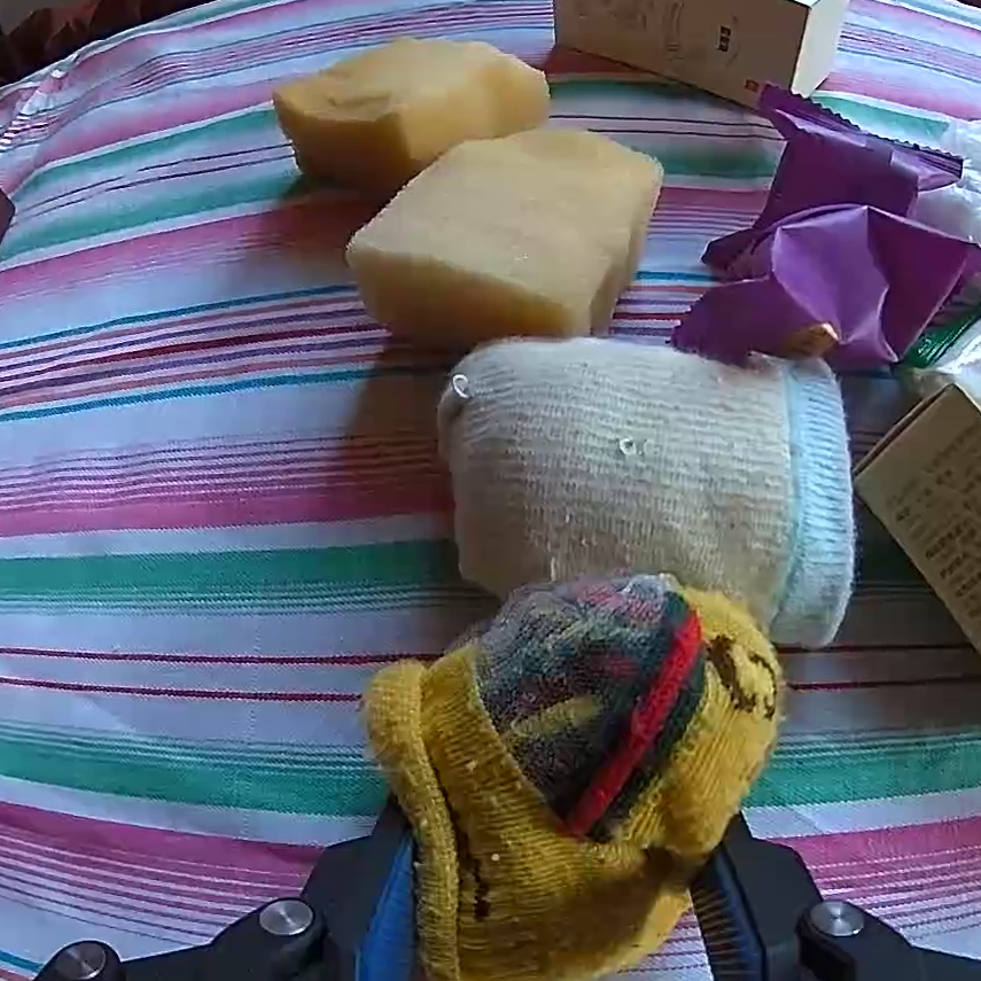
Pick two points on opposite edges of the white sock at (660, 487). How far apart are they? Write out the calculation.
True size: about 7.1 cm
Endpoints: (446, 465), (852, 508)
Size in the image = sqrt((852 - 446)^2 + (508 - 465)^2) = 408 px
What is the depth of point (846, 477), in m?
0.11
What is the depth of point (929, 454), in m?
0.12
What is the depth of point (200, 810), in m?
0.13
